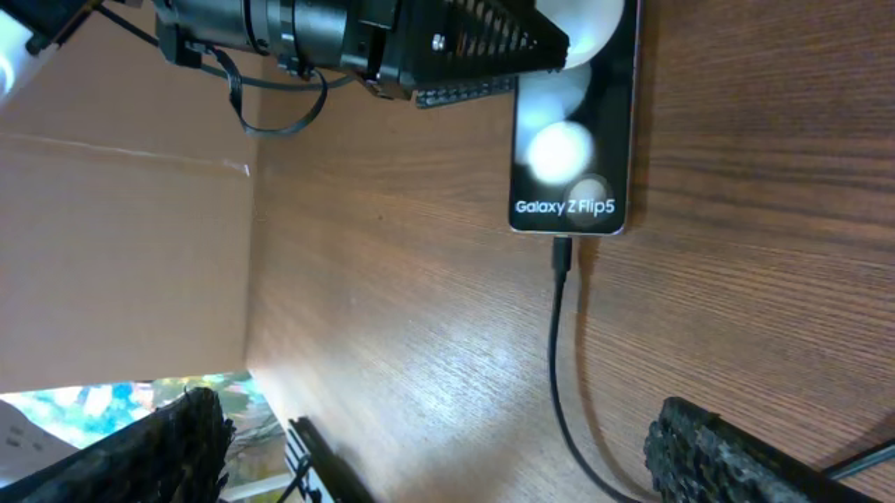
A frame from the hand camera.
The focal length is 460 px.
Input: Would the phone remain out ahead of the end effector after it moves 100 mm forward?
a: No
b: Yes
Output: b
Input: Is the gripper more to the left than the phone is?
a: No
b: Yes
Output: b
Input: Where is the phone vertically relative to where my hand is pointing, in the wrist camera image?
a: 34 mm down
b: 34 mm up
Output: b
